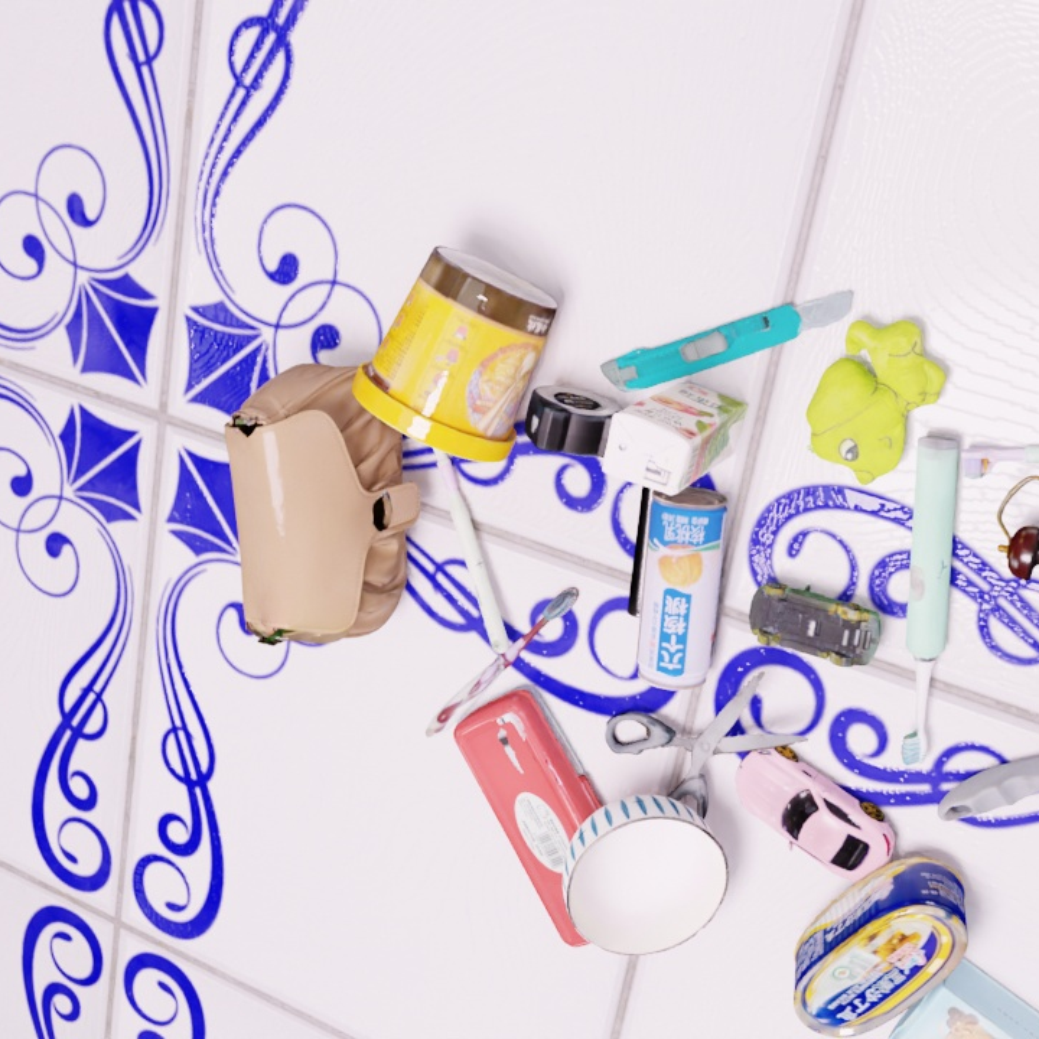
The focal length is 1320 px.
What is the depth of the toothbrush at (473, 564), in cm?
99.0
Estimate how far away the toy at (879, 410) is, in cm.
84.9
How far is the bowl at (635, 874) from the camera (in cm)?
94.5
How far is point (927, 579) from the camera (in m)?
0.85
